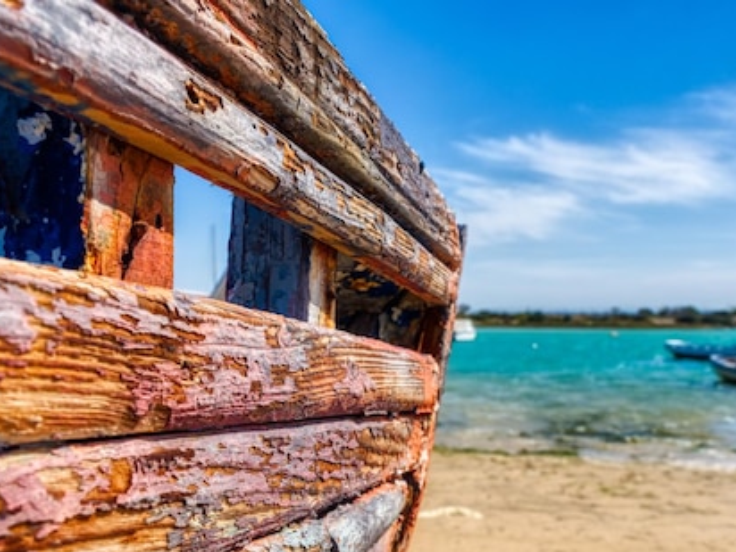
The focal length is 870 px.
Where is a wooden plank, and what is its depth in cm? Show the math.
Position in the image: (129, 213)
Edge pixels: (113, 136), (142, 283)
Apparent size = √((142 - 113)² + (283 - 136)²) = 150 px
True size ≈ 16.8 cm
Distance from the camera = focal length · true size / apparent size = 870 · 16.8 / 150 = 97.4 cm
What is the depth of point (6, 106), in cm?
96.3
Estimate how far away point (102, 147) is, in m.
0.94
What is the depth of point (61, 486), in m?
0.82
